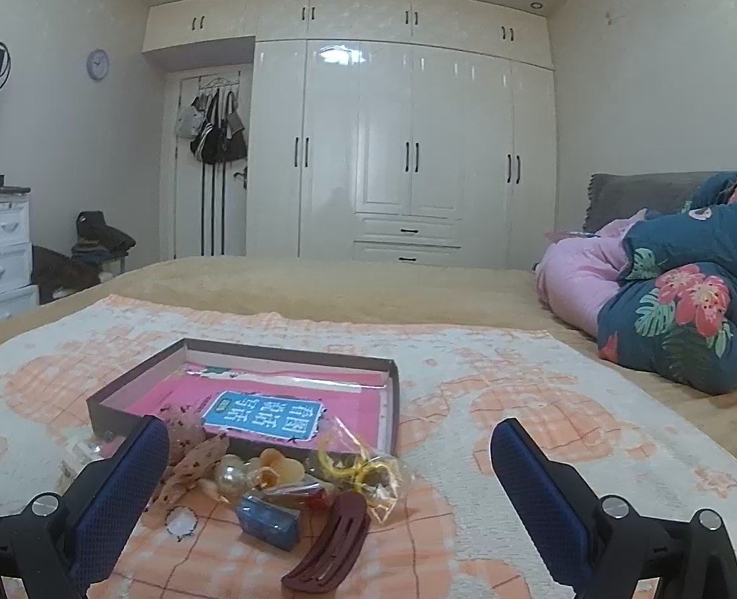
Would you say the spot at x=536, y=101 lies more than 20 ft from where the camera is? Return a boolean. Answer: false
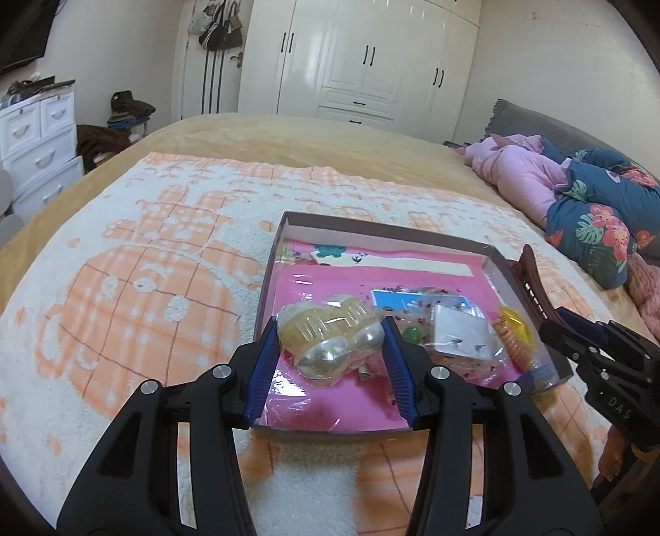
Would you say the spot at x=232, y=121 lies more than 7 ft from where the camera is? Return a boolean. Answer: false
